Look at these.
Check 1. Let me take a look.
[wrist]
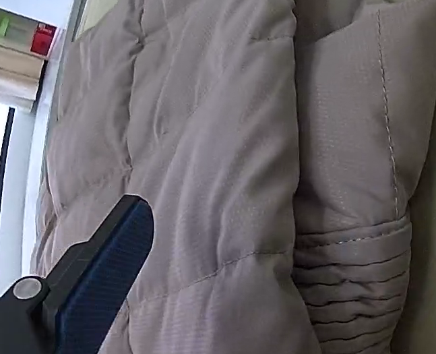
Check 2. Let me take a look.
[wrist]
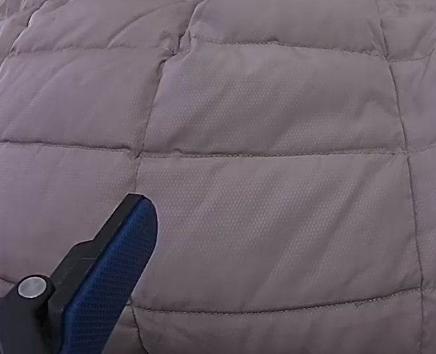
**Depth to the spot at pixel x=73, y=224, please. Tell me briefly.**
The spot at pixel x=73, y=224 sits about 20.8 cm away.

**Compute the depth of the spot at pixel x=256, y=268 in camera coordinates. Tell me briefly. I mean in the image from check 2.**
About 18.3 cm.

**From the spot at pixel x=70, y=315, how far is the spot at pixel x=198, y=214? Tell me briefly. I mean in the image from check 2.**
11.9 cm or so.

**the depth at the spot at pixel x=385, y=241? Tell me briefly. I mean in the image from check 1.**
Somewhere near 12.1 cm.

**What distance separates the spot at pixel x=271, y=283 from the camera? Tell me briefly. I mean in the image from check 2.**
Approximately 18.0 cm.

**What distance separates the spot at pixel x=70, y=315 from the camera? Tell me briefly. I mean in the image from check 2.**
About 7.8 cm.

